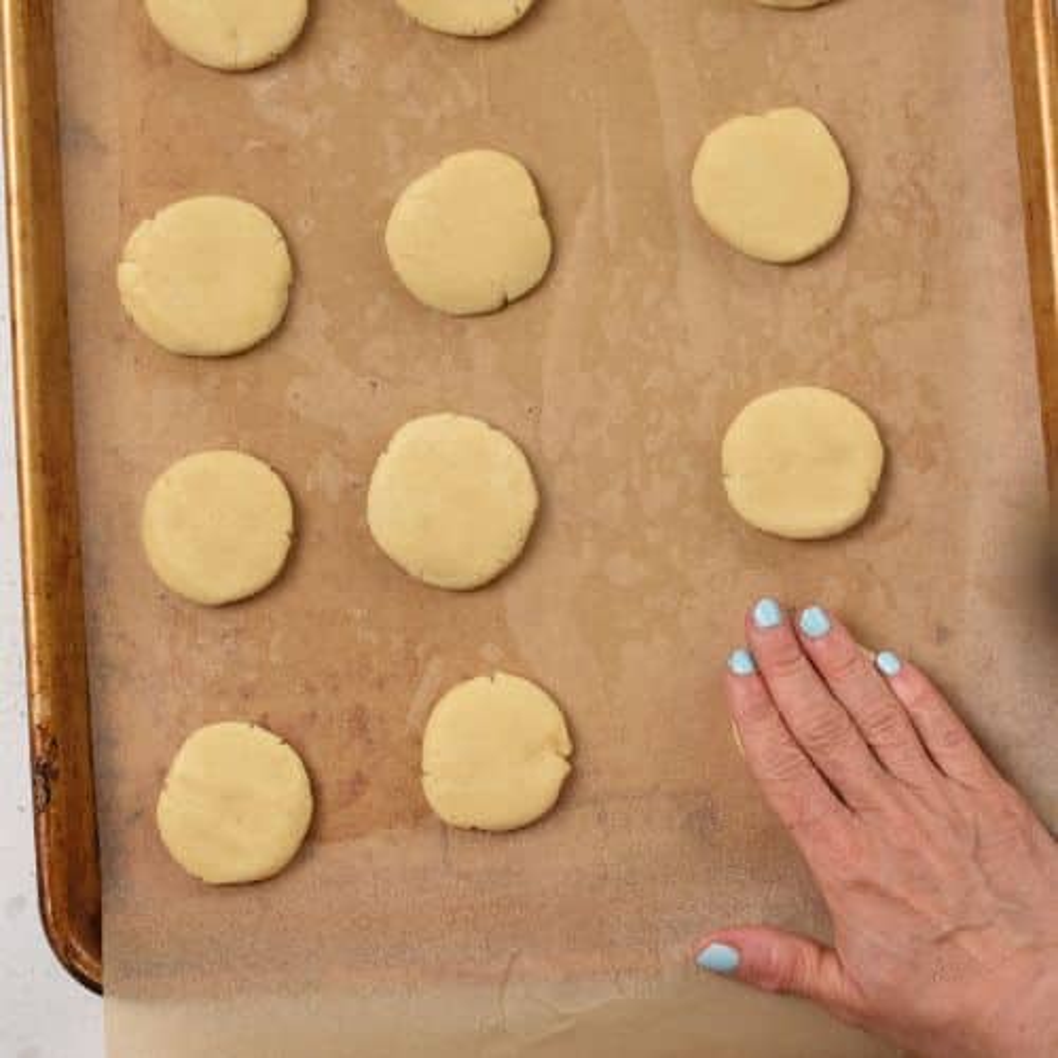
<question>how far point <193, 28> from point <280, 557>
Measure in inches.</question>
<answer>Around 6.7 inches.</answer>
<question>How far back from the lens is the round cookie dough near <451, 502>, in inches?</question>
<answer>Around 27.1 inches.</answer>
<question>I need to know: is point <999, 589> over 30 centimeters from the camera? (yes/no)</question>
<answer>Yes.</answer>
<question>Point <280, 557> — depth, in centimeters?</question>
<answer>Around 68.3 centimeters.</answer>
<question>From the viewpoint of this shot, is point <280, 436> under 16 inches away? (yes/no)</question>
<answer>No.</answer>
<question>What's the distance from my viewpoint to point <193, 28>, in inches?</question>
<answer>Around 26.9 inches.</answer>
